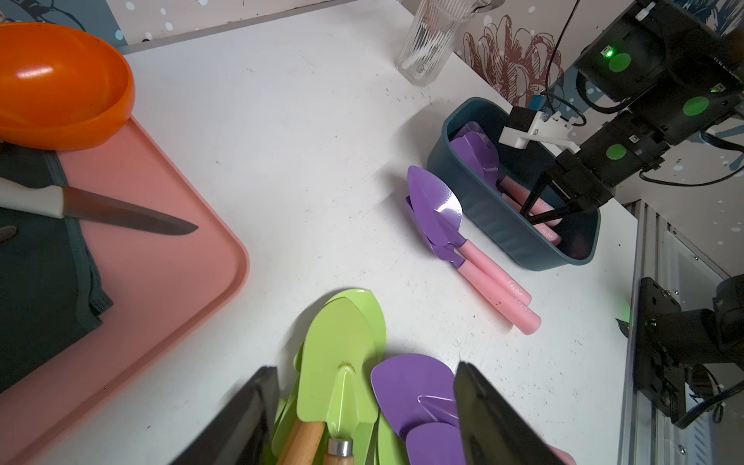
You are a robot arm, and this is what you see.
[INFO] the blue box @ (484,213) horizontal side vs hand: right
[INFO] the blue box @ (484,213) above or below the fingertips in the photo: above
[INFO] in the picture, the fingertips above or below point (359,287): below
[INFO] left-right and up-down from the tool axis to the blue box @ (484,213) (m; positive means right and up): (0.15, -0.05)
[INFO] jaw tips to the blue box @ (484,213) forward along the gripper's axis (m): 0.25
